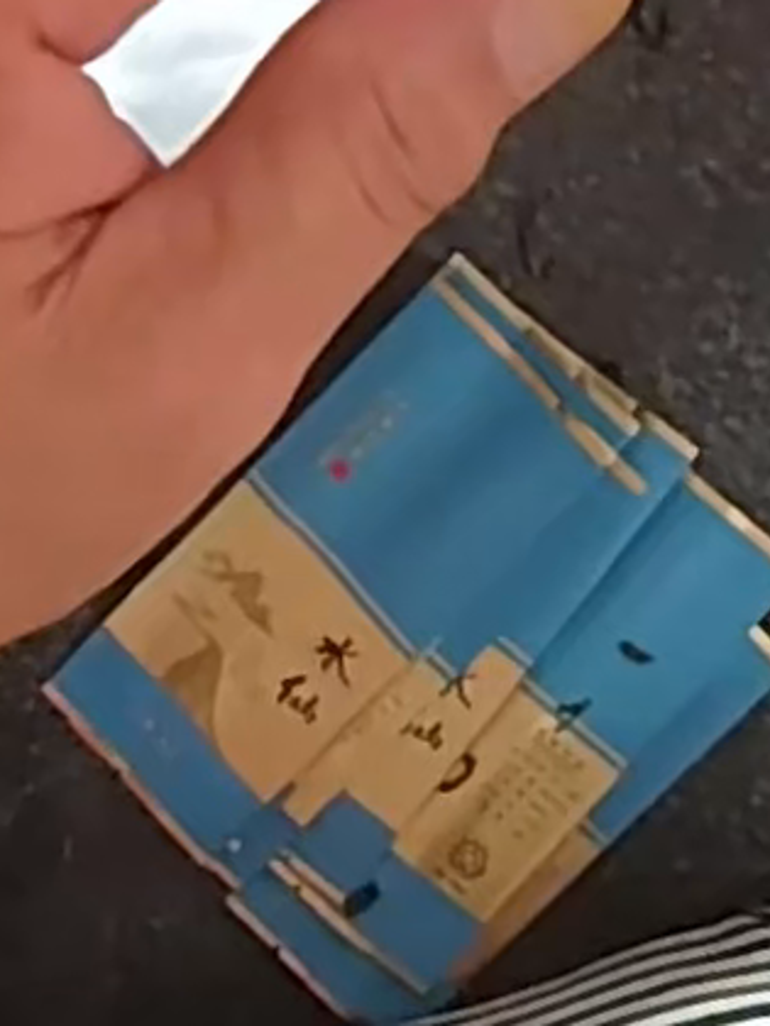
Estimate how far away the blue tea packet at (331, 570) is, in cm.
35.7
